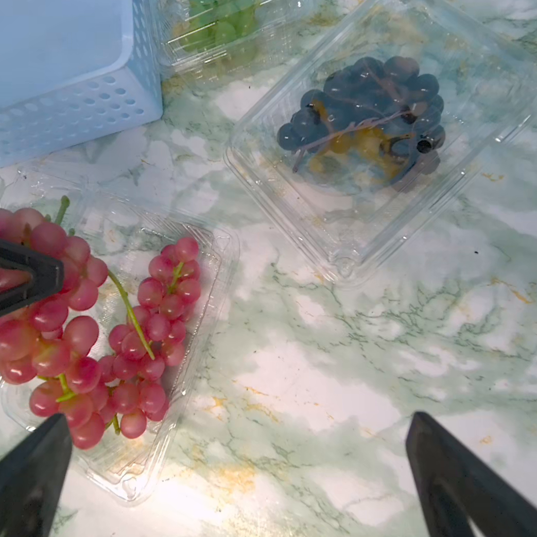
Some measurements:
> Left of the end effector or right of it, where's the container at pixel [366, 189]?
right
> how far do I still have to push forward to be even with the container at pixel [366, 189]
approx. 7.8 inches
